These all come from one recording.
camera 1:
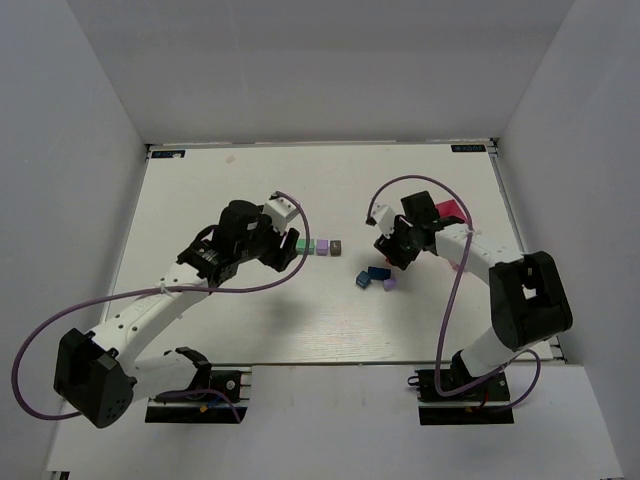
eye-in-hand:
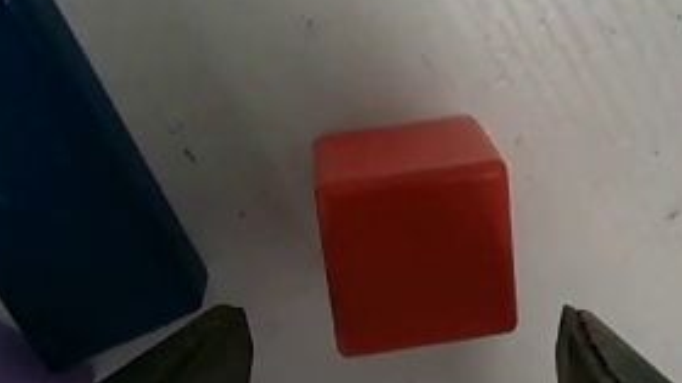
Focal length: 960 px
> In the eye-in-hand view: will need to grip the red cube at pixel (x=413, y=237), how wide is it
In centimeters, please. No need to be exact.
approx. 3 cm
